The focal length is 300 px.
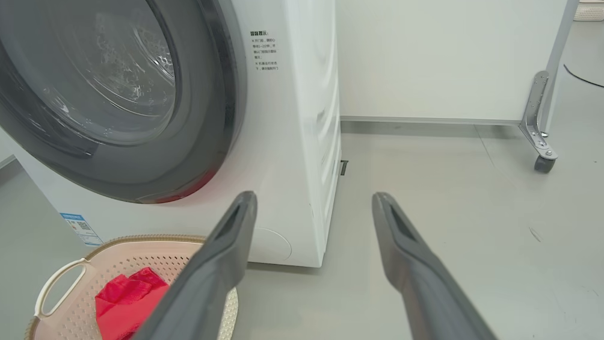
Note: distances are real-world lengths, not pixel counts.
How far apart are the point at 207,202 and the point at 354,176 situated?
1.521 ft

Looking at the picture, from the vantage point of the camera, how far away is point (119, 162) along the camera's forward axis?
1.523 feet

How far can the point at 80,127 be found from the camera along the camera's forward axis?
1.572 ft

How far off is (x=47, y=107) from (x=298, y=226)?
0.45 meters

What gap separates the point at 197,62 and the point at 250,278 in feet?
1.40

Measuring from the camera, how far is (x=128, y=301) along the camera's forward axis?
0.52m

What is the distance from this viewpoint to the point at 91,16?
1.282 ft

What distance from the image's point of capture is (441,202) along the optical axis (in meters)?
0.73

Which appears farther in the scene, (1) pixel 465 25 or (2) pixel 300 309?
(1) pixel 465 25

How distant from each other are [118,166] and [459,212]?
70.9 centimetres

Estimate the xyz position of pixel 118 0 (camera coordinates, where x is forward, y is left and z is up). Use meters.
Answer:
(0.361, 0.229, 0.211)

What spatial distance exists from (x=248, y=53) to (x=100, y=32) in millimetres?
232

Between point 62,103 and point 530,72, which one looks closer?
point 62,103

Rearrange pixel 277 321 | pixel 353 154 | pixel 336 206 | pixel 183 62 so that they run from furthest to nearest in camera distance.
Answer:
1. pixel 353 154
2. pixel 336 206
3. pixel 277 321
4. pixel 183 62

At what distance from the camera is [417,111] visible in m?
0.94

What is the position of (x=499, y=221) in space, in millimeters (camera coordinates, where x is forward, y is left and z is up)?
(662, -445, -117)

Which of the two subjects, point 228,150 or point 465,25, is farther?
point 465,25

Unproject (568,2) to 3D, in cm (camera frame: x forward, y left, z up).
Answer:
(67.7, -63.3, 40.0)

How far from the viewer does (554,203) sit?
690 mm

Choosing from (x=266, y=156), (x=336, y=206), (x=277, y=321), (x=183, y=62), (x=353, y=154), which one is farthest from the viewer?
(x=353, y=154)

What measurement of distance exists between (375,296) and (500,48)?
0.71 metres

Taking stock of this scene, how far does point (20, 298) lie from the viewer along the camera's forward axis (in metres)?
0.61

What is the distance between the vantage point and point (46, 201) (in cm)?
89.9
